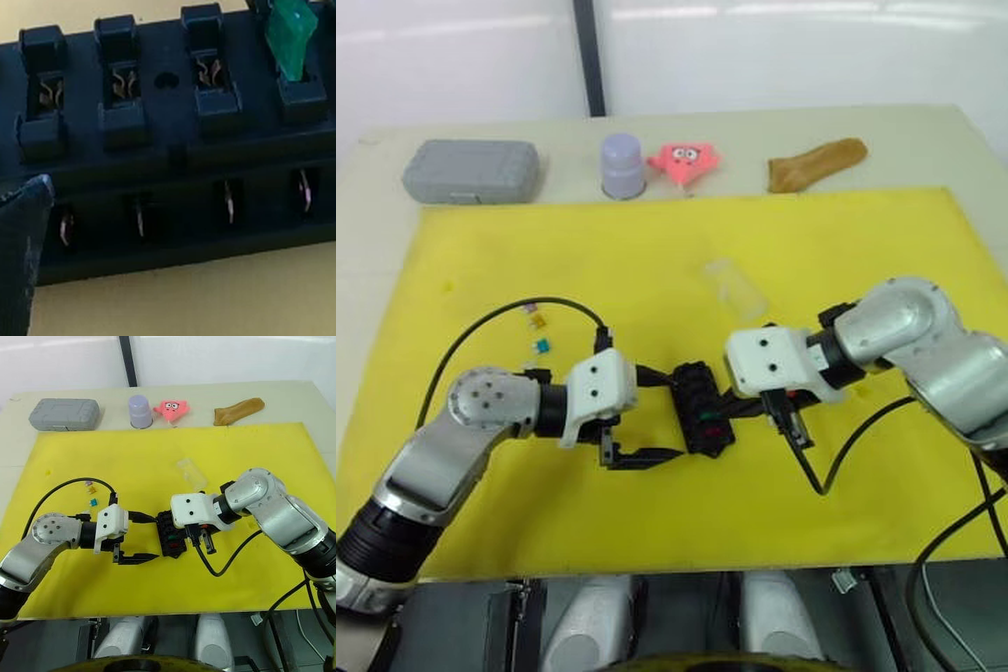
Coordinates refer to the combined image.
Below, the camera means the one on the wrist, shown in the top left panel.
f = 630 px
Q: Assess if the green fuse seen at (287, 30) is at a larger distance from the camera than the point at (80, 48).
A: nope
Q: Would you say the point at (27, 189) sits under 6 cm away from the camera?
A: nope
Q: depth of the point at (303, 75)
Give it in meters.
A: 0.111 m
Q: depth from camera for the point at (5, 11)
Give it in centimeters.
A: 17.5 cm
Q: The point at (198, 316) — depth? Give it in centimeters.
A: 11.9 cm
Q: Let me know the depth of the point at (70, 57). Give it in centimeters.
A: 12.7 cm
